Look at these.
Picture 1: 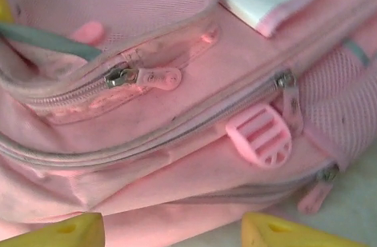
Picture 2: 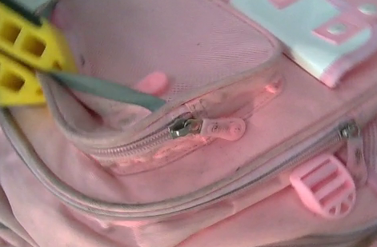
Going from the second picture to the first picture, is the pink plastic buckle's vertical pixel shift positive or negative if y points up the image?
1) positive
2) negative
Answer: 1) positive
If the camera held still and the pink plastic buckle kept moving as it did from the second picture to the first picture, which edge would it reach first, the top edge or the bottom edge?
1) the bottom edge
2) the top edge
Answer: 2) the top edge
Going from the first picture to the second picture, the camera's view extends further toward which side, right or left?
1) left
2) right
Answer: 1) left
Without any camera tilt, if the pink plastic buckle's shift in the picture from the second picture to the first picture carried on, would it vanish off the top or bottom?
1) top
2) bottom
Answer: 1) top
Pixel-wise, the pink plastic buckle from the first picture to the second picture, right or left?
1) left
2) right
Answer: 2) right
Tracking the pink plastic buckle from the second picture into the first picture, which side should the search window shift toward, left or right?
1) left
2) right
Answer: 1) left
